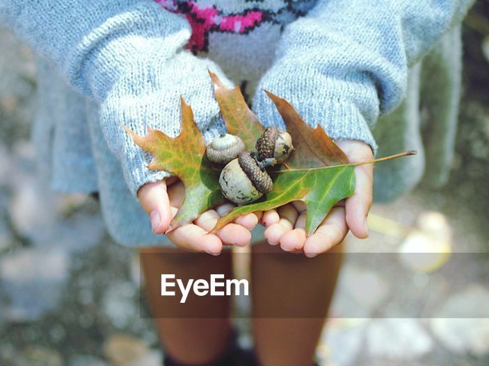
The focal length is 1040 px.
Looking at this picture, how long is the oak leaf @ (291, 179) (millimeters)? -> Probably 160 millimeters.
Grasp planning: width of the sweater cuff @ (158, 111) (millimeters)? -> It's about 74 millimeters across.
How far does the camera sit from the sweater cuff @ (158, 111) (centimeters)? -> That's 57.6 centimeters.
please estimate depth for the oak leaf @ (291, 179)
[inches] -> Maybe 23.3 inches.
